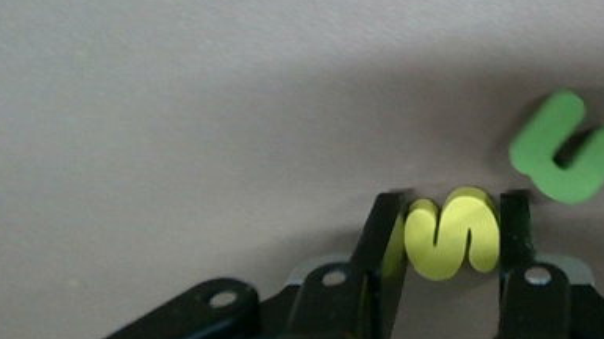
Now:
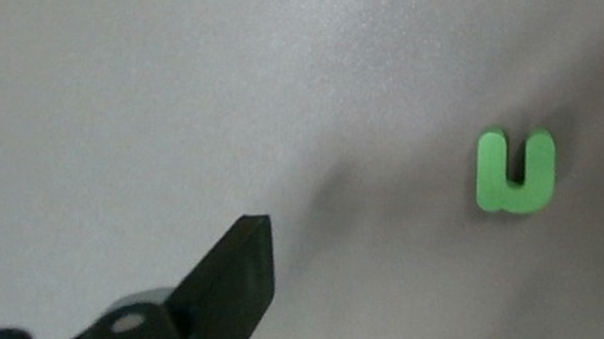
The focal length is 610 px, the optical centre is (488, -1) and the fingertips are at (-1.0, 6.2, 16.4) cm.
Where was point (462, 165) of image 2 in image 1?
[520, 106]
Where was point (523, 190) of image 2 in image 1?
[563, 174]
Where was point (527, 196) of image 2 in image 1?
[563, 183]
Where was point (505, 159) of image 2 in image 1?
[569, 131]
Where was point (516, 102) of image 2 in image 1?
out of view
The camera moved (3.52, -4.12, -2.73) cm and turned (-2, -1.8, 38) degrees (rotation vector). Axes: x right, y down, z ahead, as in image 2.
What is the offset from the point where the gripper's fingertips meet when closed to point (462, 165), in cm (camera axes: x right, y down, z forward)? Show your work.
Same point in image 1: (520, 106)
Lens distortion: small
Without the rotation = (520, 106) rotated by (2, 1.8, -38) degrees = (590, 38)
Disparity in x = 590 − 462 = 128 px
Pixels from centre = 590 − 488 = 102 px
Depth = (focal length × move right − pixels from centre × move ahead) ÷ disparity = (610 × 3.52 − 102 × (-2.73)) ÷ 128 = (2147.2 − (-278.46)) ÷ 128 = 2425.66 ÷ 128 = 19.0 cm
Right of the camera = (x − centre x) × depth ÷ focal length = (462 − 488) × 19.0 ÷ 610 = -0.8 cm
Down from the camera = (y − centre y) × depth ÷ focal length = (165 − (-1)) × 19.0 ÷ 610 = 5.2 cm
From the fingertips = (right, down, depth) − fingertips = (-0.8, 5.2, 19.0) − (-1.0, 6.2, 16.4) = (0.2, -1.0, 2.6) cm
Between the fingers? no
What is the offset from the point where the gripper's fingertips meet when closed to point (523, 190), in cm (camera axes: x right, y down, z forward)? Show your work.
Same point in image 1: (563, 174)
Lens distortion: small
Without the rotation = (563, 174) rotated by (2, 1.8, -38) degrees = (666, 65)
Disparity in x = 666 − 523 = 143 px
Pixels from centre = 666 − 488 = 178 px
Depth = (focal length × move right − pixels from centre × move ahead) ÷ disparity = (610 × 3.52 − 178 × (-2.73)) ÷ 143 = (2147.2 − (-485.94)) ÷ 143 = 2633.14 ÷ 143 = 18.4 cm
Right of the camera = (x − centre x) × depth ÷ focal length = (523 − 488) × 18.4 ÷ 610 = 1.1 cm
Down from the camera = (y − centre y) × depth ÷ focal length = (190 − (-1)) × 18.4 ÷ 610 = 5.8 cm
From the fingertips = (right, down, depth) − fingertips = (1.1, 5.8, 18.4) − (-1.0, 6.2, 16.4) = (2.1, -0.4, 2.0) cm
Between the fingers? no
